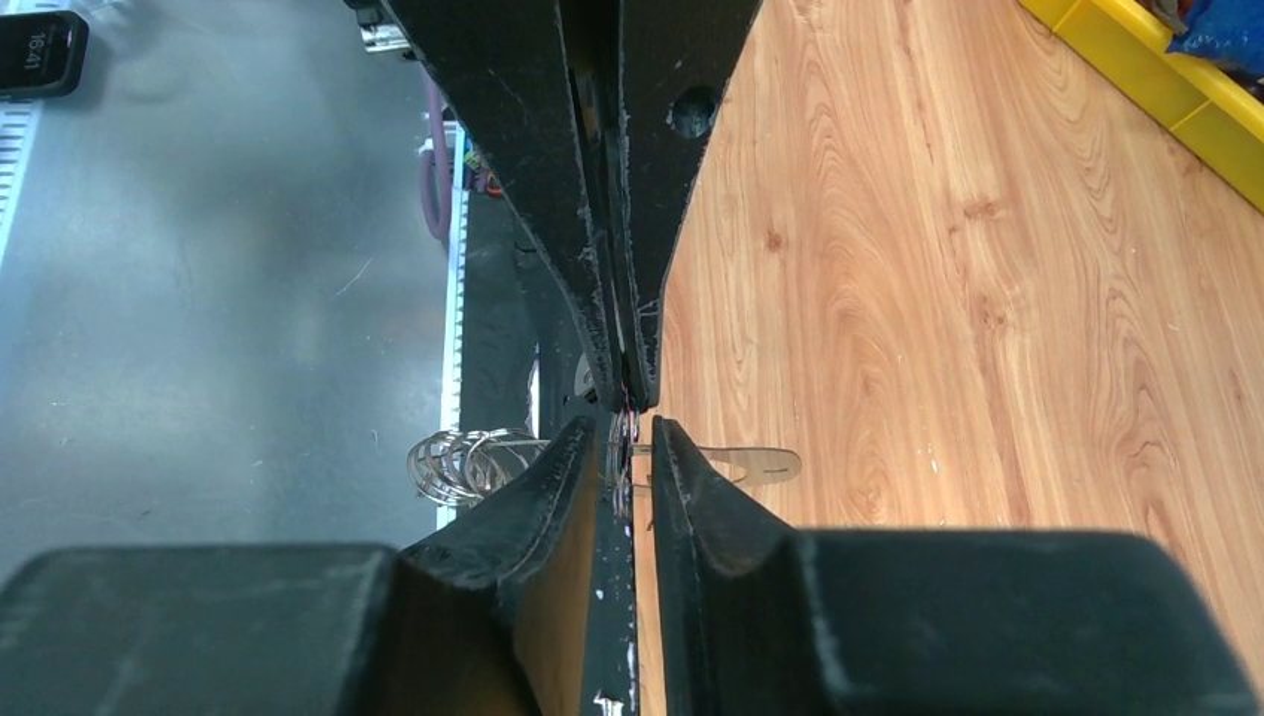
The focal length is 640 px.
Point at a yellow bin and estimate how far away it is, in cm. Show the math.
Position in the image: (1182, 90)
Opposite edges: (1140, 106), (1184, 56)
Apparent size = sqrt((1184 - 1140)^2 + (106 - 56)^2) = 67 px
True size: about 5.0 cm
Depth = focal length * true size / apparent size = 640 * 5.0 / 67 = 47.8 cm
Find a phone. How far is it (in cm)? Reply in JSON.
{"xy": [40, 36], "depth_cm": 51.7}
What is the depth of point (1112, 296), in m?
0.48
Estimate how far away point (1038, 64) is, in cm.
53.8
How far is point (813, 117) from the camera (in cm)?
52.1
